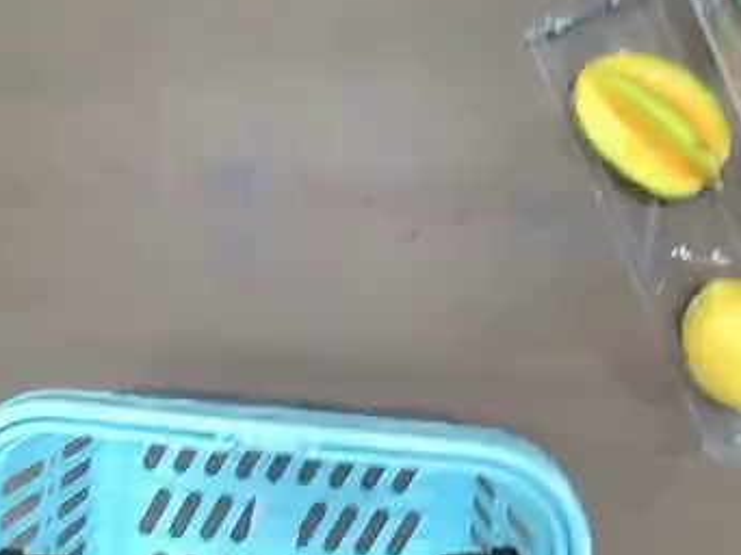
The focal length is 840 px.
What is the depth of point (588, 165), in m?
0.560
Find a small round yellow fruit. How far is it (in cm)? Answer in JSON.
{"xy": [737, 326], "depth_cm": 51.4}
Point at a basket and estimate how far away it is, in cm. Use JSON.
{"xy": [256, 549], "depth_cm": 59.3}
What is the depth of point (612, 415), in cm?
57.5
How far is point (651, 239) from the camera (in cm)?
56.3
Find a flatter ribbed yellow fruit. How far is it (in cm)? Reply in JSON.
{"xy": [651, 120], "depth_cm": 49.8}
